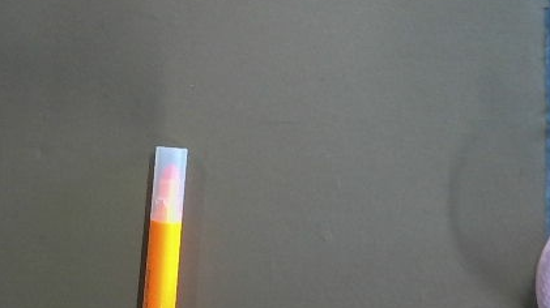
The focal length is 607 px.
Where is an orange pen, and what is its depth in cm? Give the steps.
Location: (158, 305)
Endpoints: (145, 271), (176, 273)
Size in the image = √((176 − 145)² + (273 − 271)²) = 31 px
Real size ≈ 1.5 cm
Depth = focal length × real size ÷ size in the image = 607 × 1.5 ÷ 31 = 29.4 cm
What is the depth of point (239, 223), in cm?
30.2
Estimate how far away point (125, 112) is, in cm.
30.6
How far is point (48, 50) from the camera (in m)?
0.31
